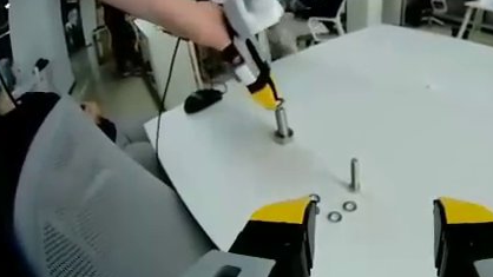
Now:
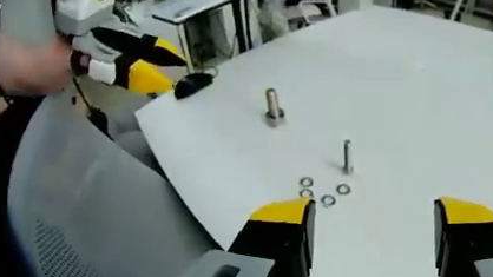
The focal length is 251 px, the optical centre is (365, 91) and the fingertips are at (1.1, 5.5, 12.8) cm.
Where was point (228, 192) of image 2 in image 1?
[235, 206]
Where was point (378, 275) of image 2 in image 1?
out of view
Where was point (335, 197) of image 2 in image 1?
[341, 213]
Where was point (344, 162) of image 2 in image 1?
[351, 179]
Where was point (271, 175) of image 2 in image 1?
[278, 190]
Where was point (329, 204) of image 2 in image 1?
[335, 220]
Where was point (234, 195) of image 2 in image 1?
[240, 208]
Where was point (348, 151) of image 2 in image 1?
[355, 169]
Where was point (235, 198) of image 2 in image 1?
[241, 212]
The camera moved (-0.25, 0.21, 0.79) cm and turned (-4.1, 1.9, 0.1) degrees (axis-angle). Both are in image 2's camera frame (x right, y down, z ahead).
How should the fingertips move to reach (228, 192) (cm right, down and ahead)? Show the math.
In image 1: (235, 206)
Lens distortion: too large to triangulate
Estimated depth ≈ 28.8 cm
Right of the camera ≈ -18.9 cm
Down from the camera ≈ 14.0 cm
Offset = (right, down, depth) - fingertips = (-18.9, 14.0, 28.8) - (1.1, 5.5, 12.8) = (-20.0, 8.5, 16.0) cm
If I closed now, would that point be between the fingertips? no
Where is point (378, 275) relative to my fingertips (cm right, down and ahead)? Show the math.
In image 1: out of view, so can't triangulate
Estimated depth ≈ 21.3 cm
Right of the camera ≈ 1.4 cm
Down from the camera ≈ 19.5 cm
Offset = (right, down, depth) - fingertips = (1.4, 19.5, 21.3) - (1.1, 5.5, 12.8) = (0.3, 14.0, 8.5) cm
If I closed now, would that point be between the fingertips? no
